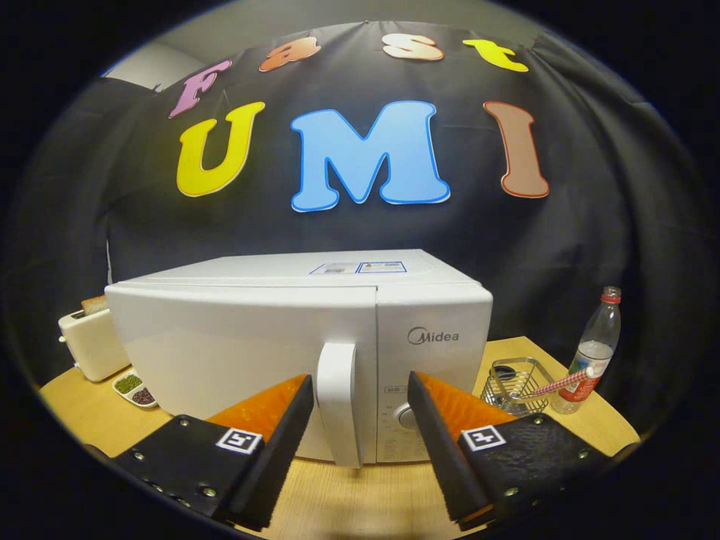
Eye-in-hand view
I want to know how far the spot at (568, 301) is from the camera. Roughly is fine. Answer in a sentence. From the viewpoint of this photo, the spot at (568, 301) is 42cm away.
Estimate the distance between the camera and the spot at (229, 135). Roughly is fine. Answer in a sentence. From the viewpoint of this photo, the spot at (229, 135) is 51cm away.
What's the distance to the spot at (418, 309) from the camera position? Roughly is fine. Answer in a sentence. The spot at (418, 309) appears at a camera distance of 14cm.
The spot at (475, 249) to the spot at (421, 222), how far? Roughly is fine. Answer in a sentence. Between the spot at (475, 249) and the spot at (421, 222), the distance is 13cm.
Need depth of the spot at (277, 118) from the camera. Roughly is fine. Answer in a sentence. The camera is separated from the spot at (277, 118) by 49cm.
